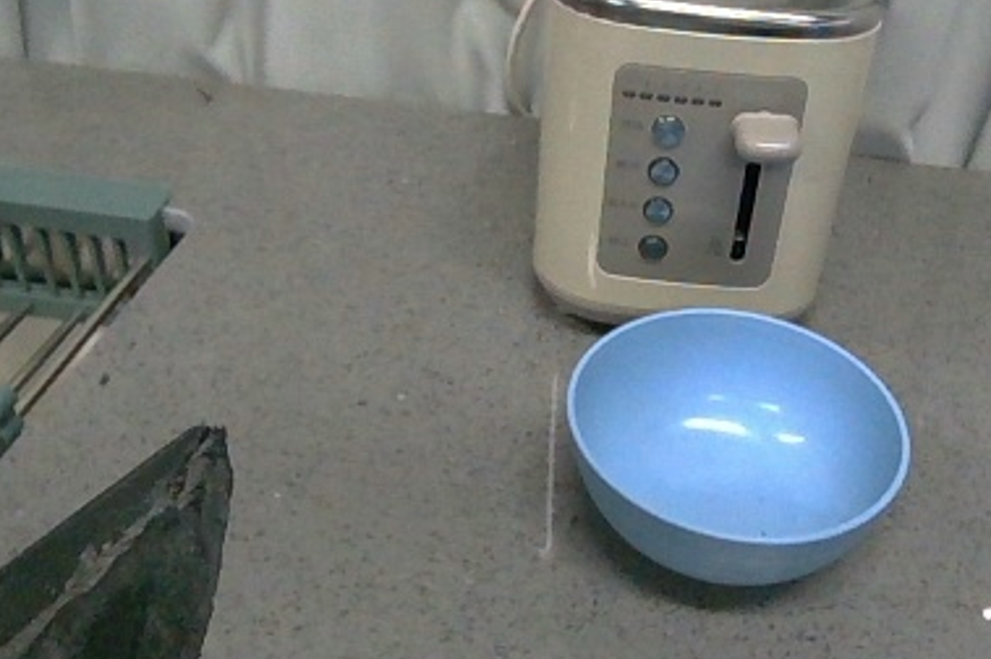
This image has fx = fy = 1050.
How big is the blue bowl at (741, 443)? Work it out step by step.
Physical size ≈ 12.9 cm
Edges: (579, 447), (908, 447)
Size in the image = 908 - 579 = 329 px
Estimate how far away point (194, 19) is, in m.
0.76
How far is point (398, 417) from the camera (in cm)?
47.9
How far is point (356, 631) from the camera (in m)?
0.38
